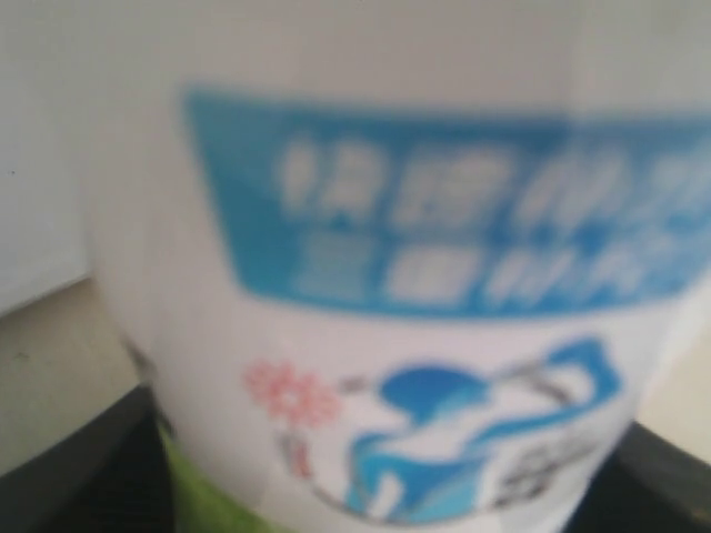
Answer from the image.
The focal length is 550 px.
**dist the point at [26, 338] to the point at [27, 106], in mm? Use a full sentence.**
The estimated distance from the point at [27, 106] to the point at [26, 338] is 109 mm.

**I want the one farther from the camera, the point at [54, 230] or the point at [52, 392]. Use a full sentence.**
As for the point at [54, 230] and the point at [52, 392], the farther away is the point at [54, 230].

**What depth does the camera see the point at [70, 405] at, in mm? Use a full sentence.**
The depth of the point at [70, 405] is 147 mm.

**Need the closer of the point at [18, 298] and the point at [27, 106] to the camera. Use a full sentence.**
From the camera's viewpoint, the closer of the point at [18, 298] and the point at [27, 106] is the point at [18, 298].

